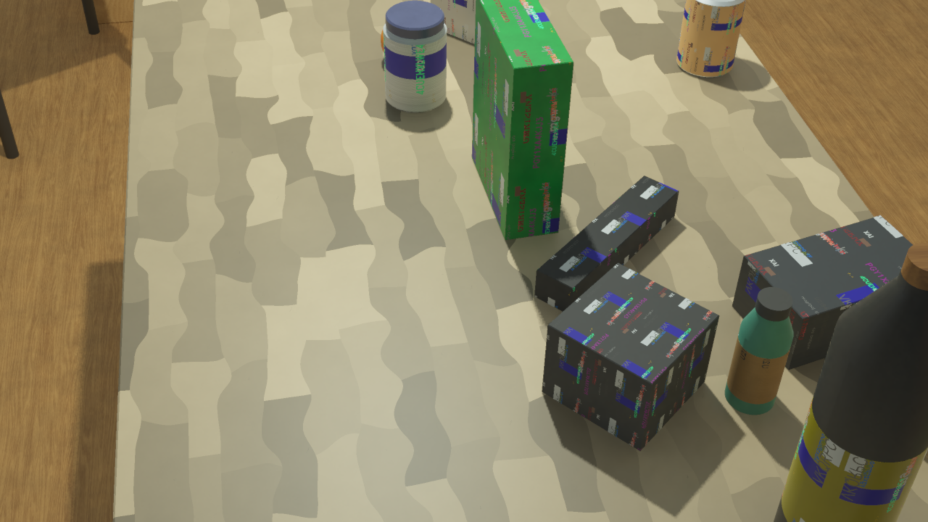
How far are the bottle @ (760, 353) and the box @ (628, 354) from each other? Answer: 0.12 m
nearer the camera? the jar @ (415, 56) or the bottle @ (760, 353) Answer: the bottle
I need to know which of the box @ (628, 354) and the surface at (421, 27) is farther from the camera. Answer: the surface at (421, 27)
